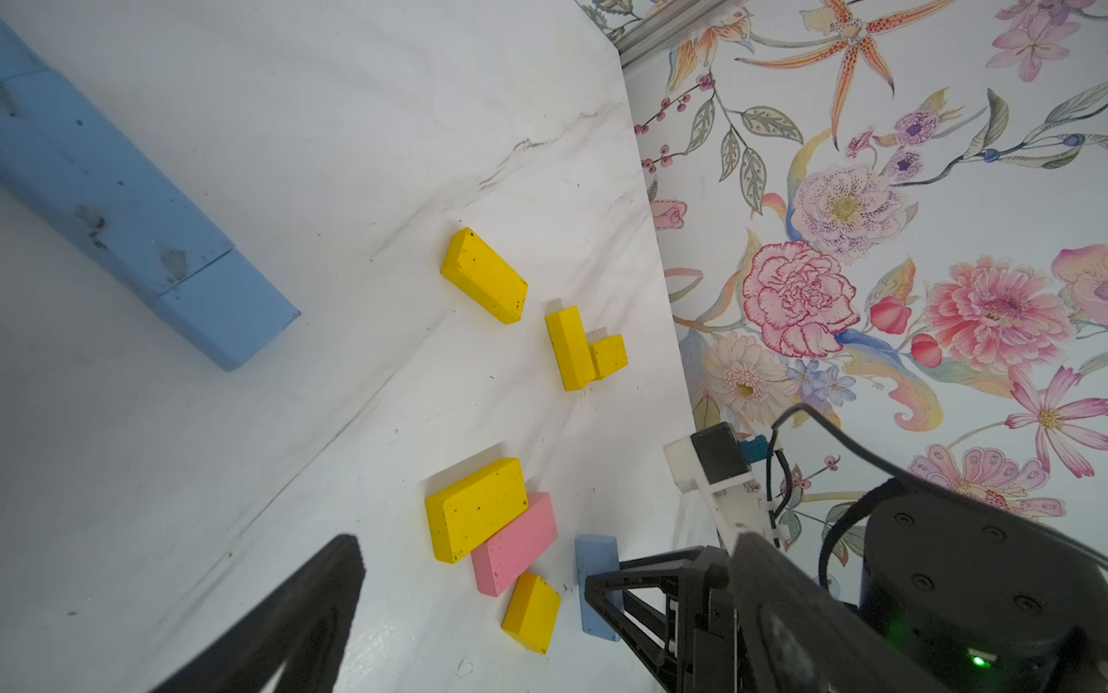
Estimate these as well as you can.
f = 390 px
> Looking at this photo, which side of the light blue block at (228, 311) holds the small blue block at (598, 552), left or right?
Right
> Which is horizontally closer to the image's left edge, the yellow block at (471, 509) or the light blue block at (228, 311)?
The light blue block
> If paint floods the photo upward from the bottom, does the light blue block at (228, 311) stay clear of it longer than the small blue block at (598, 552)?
Yes
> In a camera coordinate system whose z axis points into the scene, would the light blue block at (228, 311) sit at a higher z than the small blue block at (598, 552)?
No
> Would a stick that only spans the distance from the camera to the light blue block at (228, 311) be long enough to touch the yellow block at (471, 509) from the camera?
No
